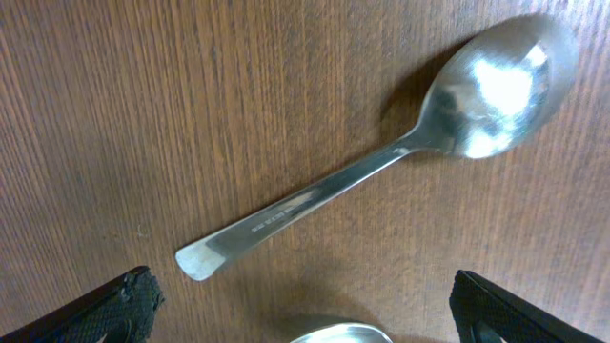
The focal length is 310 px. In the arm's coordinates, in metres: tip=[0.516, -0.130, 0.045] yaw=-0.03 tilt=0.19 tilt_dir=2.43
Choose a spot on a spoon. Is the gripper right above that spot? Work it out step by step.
Spoon: pixel (498, 90)
Where the gripper would land: (318, 214)
Offset right in the picture ~ 0.063 m
Offset up in the picture ~ 0.057 m
Picture right, in the arm's axes = (cos(yaw), sin(yaw)) = (cos(-0.03), sin(-0.03)) = (1.000, -0.030)
Picture up, in the arm's axes = (-sin(yaw), cos(yaw)) = (0.030, 1.000)
Move = offset right * picture right + offset up * picture up = 0.063 * (1.000, -0.030) + 0.057 * (0.030, 1.000) = (0.065, 0.055) m
Target = tip + move = (0.516, -0.130) + (0.065, 0.055) = (0.581, -0.075) m
Distance to move = sqrt(0.065**2 + 0.055**2) = 0.085 m
Lined up (within 0.02 m)? 0.085 >= 0.02, so no
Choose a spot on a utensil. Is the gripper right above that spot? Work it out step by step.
Utensil: pixel (346, 329)
Where the gripper would land: (318, 214)
Offset right in the picture ~ 0.016 m
Offset up in the picture ~ -0.062 m
Picture right, in the arm's axes = (cos(yaw), sin(yaw)) = (cos(-0.03), sin(-0.03)) = (1.000, -0.030)
Picture up, in the arm's axes = (-sin(yaw), cos(yaw)) = (0.030, 1.000)
Move = offset right * picture right + offset up * picture up = 0.016 * (1.000, -0.030) + (-0.062) * (0.030, 1.000) = (0.014, -0.062) m
Target = tip + move = (0.516, -0.130) + (0.014, -0.062) = (0.530, -0.192) m
Distance to move = sqrt(0.014**2 + (-0.062)**2) = 0.064 m
Lined up (within 0.02 m)? 0.064 >= 0.02, so no
